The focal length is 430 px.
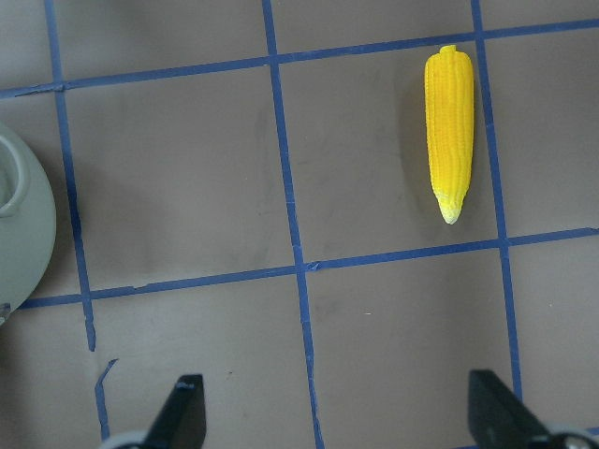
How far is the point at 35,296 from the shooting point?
1.604 ft

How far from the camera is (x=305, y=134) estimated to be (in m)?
0.490

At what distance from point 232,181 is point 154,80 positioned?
5.57 inches

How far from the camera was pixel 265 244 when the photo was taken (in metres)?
0.494

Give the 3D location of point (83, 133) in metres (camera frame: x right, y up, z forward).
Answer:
(-0.242, 0.104, 0.485)

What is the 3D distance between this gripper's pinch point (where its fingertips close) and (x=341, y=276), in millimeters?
338

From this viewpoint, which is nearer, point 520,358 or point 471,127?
point 471,127

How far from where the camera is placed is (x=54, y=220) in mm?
456

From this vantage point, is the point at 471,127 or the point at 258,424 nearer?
the point at 471,127

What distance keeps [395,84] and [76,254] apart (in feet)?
1.337

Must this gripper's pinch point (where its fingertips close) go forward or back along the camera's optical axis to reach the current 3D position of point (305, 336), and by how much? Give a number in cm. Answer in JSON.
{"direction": "forward", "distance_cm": 33.8}

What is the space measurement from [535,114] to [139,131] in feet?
1.474

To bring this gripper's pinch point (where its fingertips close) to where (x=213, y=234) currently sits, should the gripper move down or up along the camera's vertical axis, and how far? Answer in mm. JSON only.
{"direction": "up", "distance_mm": 48}

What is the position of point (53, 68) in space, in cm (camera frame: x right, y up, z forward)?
(-27.5, 17.5, 48.2)

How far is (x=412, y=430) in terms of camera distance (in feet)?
1.656

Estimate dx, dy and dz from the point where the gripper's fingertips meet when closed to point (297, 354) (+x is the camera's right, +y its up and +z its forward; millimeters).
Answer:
(-16, -89, 338)

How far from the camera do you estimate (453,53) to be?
0.450 meters

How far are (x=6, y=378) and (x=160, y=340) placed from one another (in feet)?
0.594

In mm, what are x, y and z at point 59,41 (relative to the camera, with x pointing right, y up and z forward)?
(-268, 205, 481)

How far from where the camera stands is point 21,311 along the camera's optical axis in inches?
19.27

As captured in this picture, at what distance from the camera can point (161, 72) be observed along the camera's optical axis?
19.08 inches

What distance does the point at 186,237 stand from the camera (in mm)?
491

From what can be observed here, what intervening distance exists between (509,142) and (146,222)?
0.422 metres

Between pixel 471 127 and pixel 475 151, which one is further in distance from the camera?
pixel 475 151
